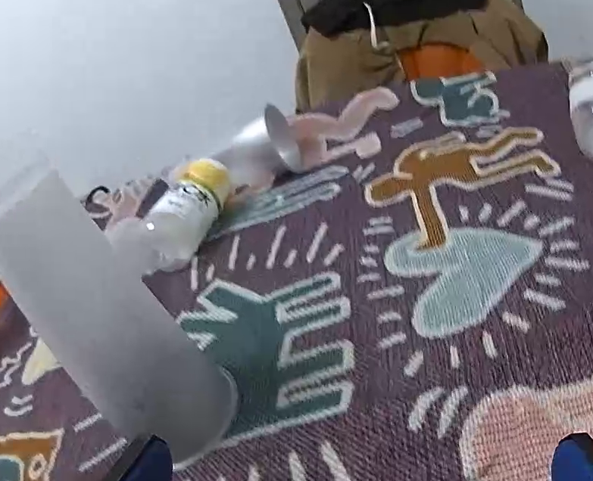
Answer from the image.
Is the separation between the spot at pixel 48,392 and the camera under 11in? Return a boolean. -> false
Say which is more distant from the camera: the spot at pixel 95,429 or the spot at pixel 10,119. Tell me briefly. -> The farther one is the spot at pixel 10,119.
Which one is farther, camera-wise: the spot at pixel 61,461 or the spot at pixel 560,85? Tell me briefly. -> The spot at pixel 560,85 lies farther out.
Say how far the spot at pixel 504,219 is from the spot at pixel 48,392. Tell me briefly. -> It's about 17.0in.
From the camera, how far is the spot at pixel 504,219? Tell me briefly. -> Close to 12.9in.
Q: distance between the spot at pixel 187,28 and the spot at pixel 95,429? Tell me briefly. -> Close to 68.0in.
Given 50in, is the spot at pixel 187,28 nearer the camera than that? Return a boolean. -> false
distance the spot at pixel 61,461 and the spot at pixel 10,119
Tell me briefly. -> I'd say 84.3in.
